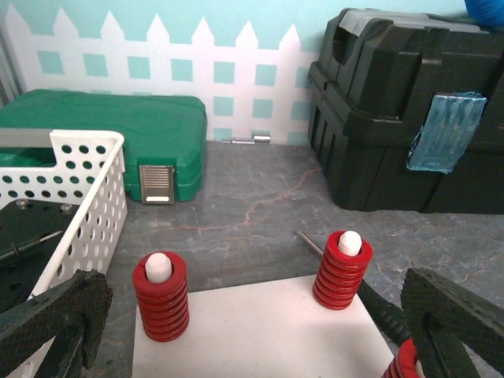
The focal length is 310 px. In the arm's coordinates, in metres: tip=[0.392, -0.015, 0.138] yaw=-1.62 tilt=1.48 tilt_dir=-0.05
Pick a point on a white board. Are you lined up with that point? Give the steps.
White board: pixel (261, 330)
Going straight down, the gripper lands: below the image
Offset right in the image: about 0.007 m
Offset up in the image: about 0.065 m
Image right, in the arm's axes = (cos(yaw), sin(yaw)) = (cos(-1.62), sin(-1.62)) = (-0.049, -0.999)
Image up, in the arm's axes = (-sin(yaw), cos(yaw)) = (0.999, -0.049)
Move = offset right * image right + offset up * image up = 0.007 * (-0.049, -0.999) + 0.065 * (0.999, -0.049) = (0.065, -0.010) m
Goal = tip + move = (0.392, -0.015) + (0.065, -0.010) = (0.457, -0.025) m
Length of the move = sqrt(0.065^2 + (-0.010)^2) = 0.066 m
Lined up (within 0.02 m)? 0.066 >= 0.02, so no
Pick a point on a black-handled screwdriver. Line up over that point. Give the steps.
Black-handled screwdriver: pixel (11, 255)
Going straight down, the gripper lands: below the image
Offset right in the image: about -0.173 m
Offset up in the image: about 0.096 m
Image right, in the arm's axes = (cos(yaw), sin(yaw)) = (cos(-1.62), sin(-1.62)) = (-0.049, -0.999)
Image up, in the arm's axes = (-sin(yaw), cos(yaw)) = (0.999, -0.049)
Move = offset right * image right + offset up * image up = -0.173 * (-0.049, -0.999) + 0.096 * (0.999, -0.049) = (0.104, 0.168) m
Goal = tip + move = (0.392, -0.015) + (0.104, 0.168) = (0.496, 0.153) m
Length of the move = sqrt(0.104^2 + 0.168^2) = 0.198 m
Lined up already (within 0.02 m)? 0.198 >= 0.02, so no
